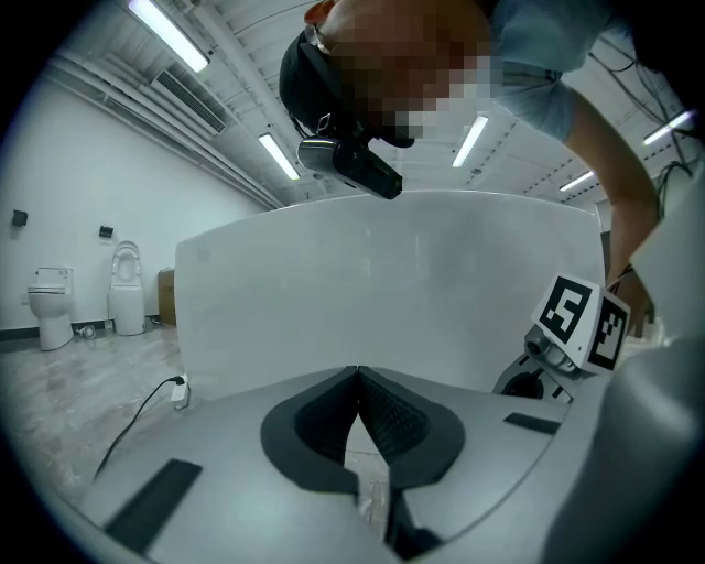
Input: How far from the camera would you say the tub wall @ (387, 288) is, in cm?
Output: 30.7 cm
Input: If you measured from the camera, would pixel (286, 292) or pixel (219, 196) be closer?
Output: pixel (286, 292)
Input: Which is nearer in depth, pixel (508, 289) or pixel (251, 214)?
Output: pixel (508, 289)
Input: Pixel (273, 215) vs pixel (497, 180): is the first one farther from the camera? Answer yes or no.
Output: no
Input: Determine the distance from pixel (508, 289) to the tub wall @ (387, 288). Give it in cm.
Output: 25.1 cm
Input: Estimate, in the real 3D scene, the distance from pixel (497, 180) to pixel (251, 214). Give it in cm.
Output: 599.0 cm
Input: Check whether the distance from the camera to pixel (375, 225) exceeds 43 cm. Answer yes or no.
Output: no
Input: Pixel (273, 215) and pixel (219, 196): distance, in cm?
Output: 356.0 cm
